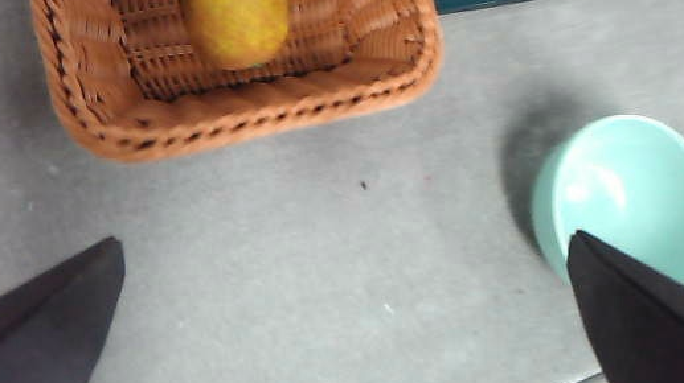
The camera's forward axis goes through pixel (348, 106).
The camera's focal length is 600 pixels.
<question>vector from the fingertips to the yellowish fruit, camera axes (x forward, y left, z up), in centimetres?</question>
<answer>[18.2, 5.9, 8.2]</answer>
